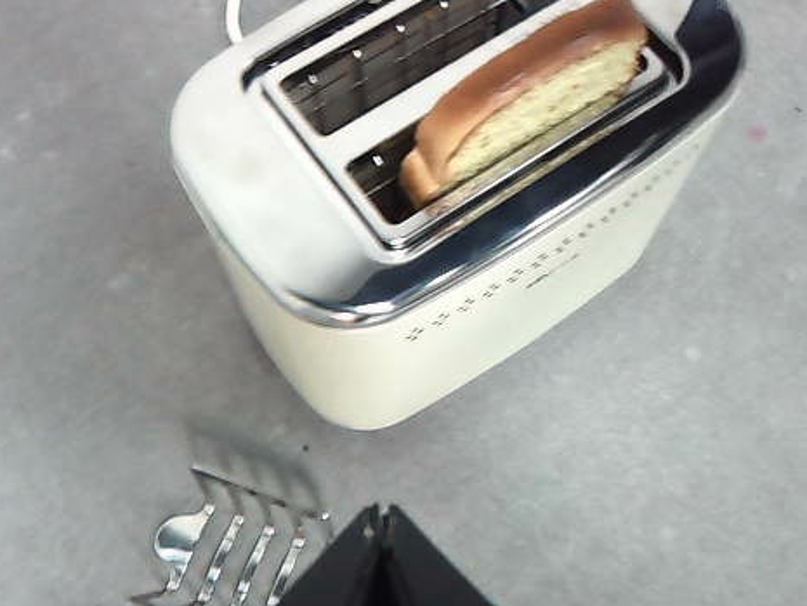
[request] If a tool sweeps the toaster near (x=380, y=301) rightward in the camera image, does the toaster near (x=380, y=301) get closer to the bread near (x=578, y=59)?
Options: yes | no
[reply] yes
[request] Which side of the toaster near (x=380, y=301) needs a block so the bread near (x=578, y=59) can't slide sideways into it, left or right, from the camera's view?
Options: left | right
[reply] right
